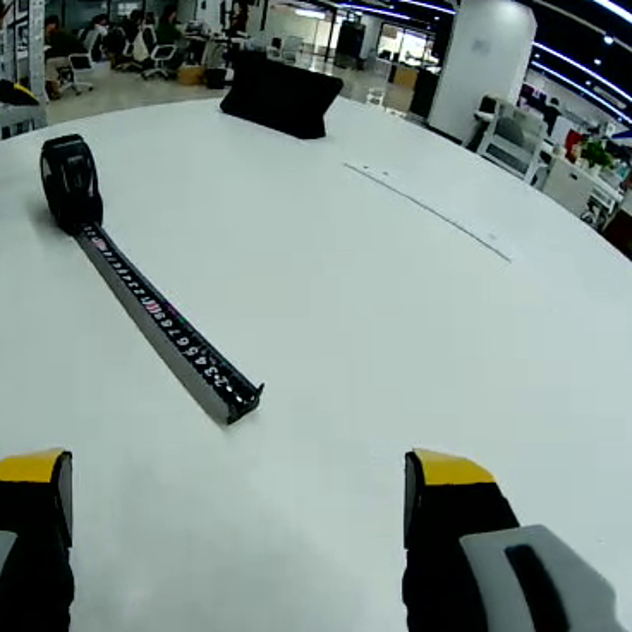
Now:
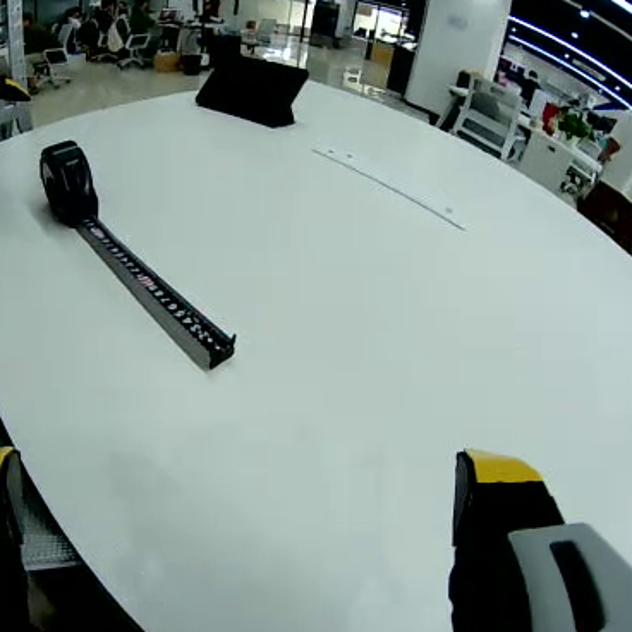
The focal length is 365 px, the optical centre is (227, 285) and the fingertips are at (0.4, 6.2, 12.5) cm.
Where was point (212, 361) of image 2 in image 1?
[232, 415]
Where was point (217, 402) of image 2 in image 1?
[235, 466]
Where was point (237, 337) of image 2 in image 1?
[265, 387]
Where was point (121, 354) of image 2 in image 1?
[115, 397]
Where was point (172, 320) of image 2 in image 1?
[181, 358]
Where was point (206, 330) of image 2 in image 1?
[226, 375]
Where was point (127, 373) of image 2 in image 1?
[122, 422]
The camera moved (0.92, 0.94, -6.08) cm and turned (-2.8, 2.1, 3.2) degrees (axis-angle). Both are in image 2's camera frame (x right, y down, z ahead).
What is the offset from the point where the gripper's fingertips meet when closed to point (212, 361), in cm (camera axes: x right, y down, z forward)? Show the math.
In image 1: (232, 415)
Lens distortion: too large to triangulate
Depth ≈ 26.9 cm
Right of the camera = (x - centre x) × depth / focal length = (212 - 227) × 26.9 / 365 = -1.1 cm
Down from the camera = (y - centre y) × depth / focal length = (361 - 285) × 26.9 / 365 = 5.6 cm
From the fingertips = (right, down, depth) - fingertips = (-1.1, 5.6, 26.9) - (0.4, 6.2, 12.5) = (-1.5, -0.6, 14.4) cm
Would closing now pinch that exact spot? no
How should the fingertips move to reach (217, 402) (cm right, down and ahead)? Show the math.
In image 1: (235, 466)
Lens distortion: too large to triangulate
Depth ≈ 25.2 cm
Right of the camera ≈ -0.7 cm
Down from the camera ≈ 8.4 cm
From the fingertips = (right, down, depth) - fingertips = (-0.7, 8.4, 25.2) - (0.4, 6.2, 12.5) = (-1.1, 2.2, 12.7) cm
Would closing now pinch that exact spot? no
